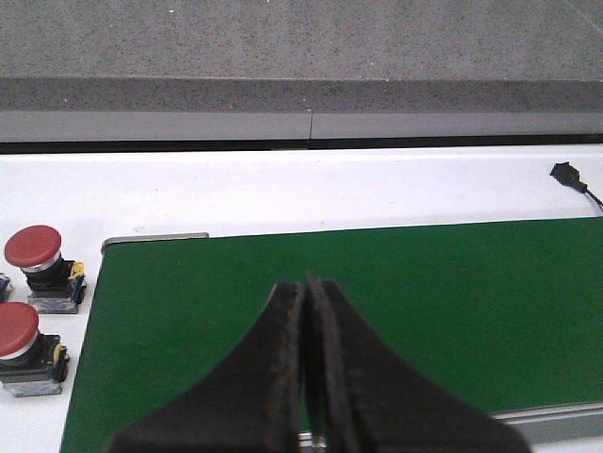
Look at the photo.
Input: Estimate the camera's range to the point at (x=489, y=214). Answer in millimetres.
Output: Approx. 488 millimeters
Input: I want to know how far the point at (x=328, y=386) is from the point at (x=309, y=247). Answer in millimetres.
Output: Approx. 282 millimeters
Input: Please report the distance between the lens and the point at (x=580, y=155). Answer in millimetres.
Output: Approx. 566 millimeters
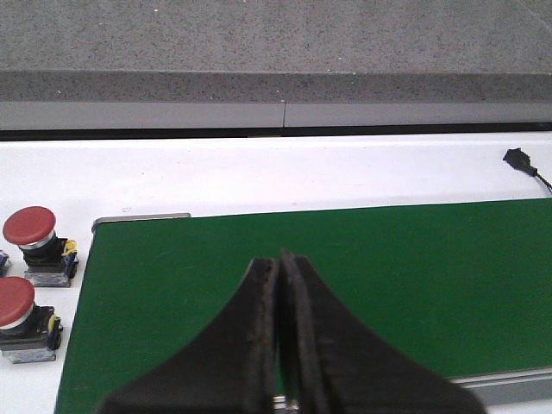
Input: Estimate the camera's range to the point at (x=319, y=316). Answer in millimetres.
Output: Approx. 83 millimeters
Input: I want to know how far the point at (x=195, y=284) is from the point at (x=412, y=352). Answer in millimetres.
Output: Approx. 160 millimeters
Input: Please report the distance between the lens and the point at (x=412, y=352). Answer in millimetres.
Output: Approx. 289 millimeters
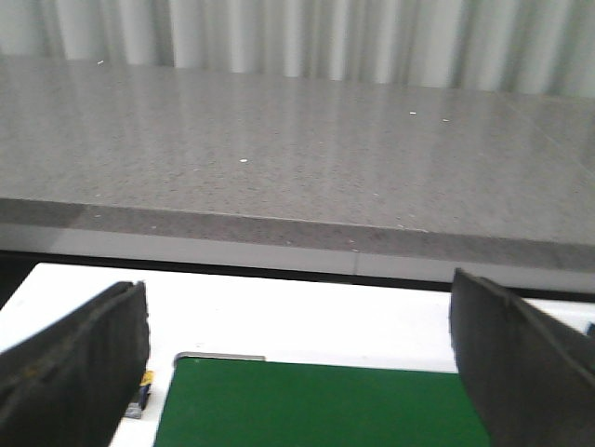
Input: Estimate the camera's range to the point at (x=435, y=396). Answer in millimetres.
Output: Approx. 383 millimeters
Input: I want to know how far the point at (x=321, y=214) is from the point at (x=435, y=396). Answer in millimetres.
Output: Approx. 250 millimeters
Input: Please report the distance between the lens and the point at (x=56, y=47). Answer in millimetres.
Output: Approx. 1086 millimeters
